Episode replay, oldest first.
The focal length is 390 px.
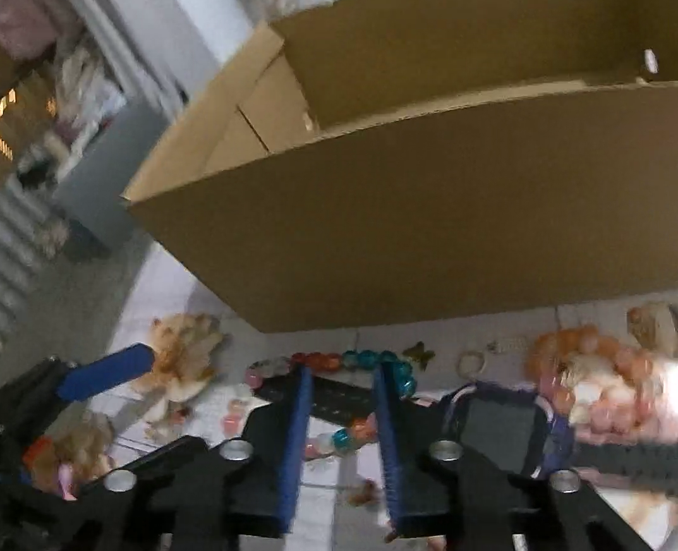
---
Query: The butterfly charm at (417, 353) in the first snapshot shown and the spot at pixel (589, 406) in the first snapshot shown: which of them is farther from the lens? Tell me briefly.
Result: Farther: the butterfly charm at (417, 353) in the first snapshot shown
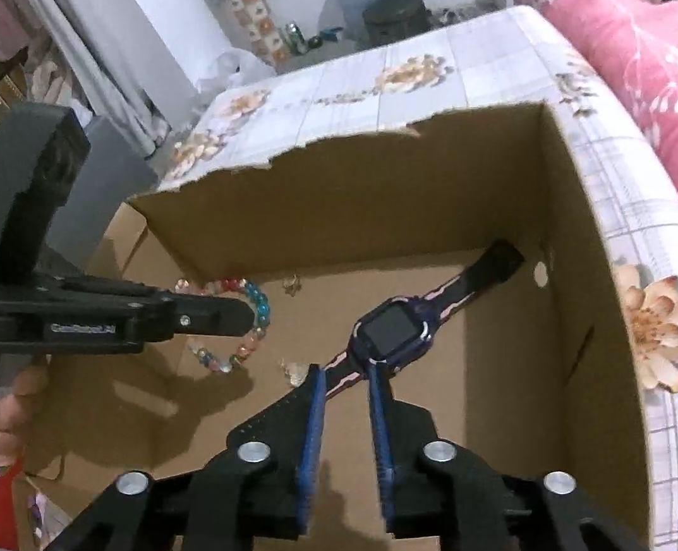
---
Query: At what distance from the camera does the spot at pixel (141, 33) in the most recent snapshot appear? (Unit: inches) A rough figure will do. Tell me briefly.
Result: About 54 inches from the camera.
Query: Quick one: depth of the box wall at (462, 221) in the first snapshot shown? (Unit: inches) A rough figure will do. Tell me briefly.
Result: That's 5 inches.
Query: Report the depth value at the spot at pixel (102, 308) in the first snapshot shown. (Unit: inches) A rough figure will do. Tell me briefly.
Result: Close to 53 inches.
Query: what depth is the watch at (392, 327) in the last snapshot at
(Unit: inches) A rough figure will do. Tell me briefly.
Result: 8 inches or so.
